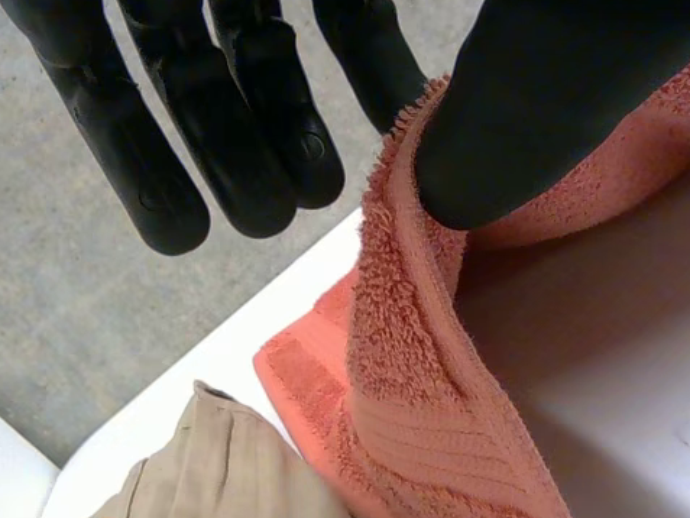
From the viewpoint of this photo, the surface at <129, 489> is 337 millimetres away.
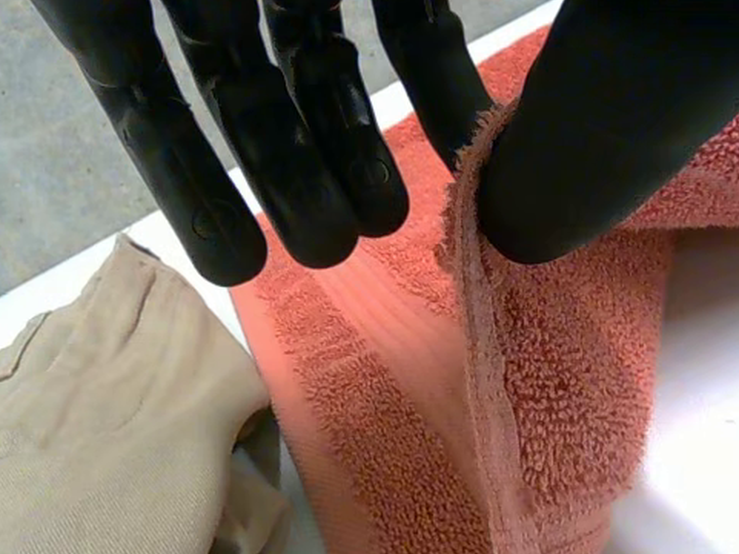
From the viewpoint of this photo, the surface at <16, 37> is 553 millimetres away.
